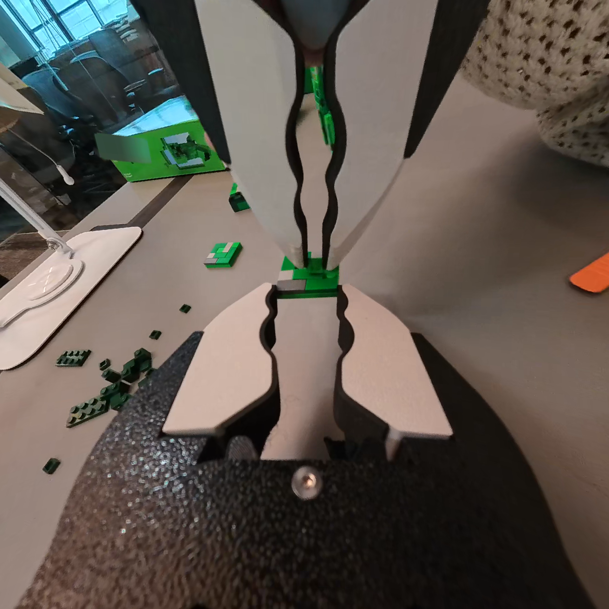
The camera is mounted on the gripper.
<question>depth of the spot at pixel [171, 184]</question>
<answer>466 millimeters</answer>
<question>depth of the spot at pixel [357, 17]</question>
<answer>69 millimeters</answer>
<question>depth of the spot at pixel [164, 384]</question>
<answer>73 millimeters</answer>
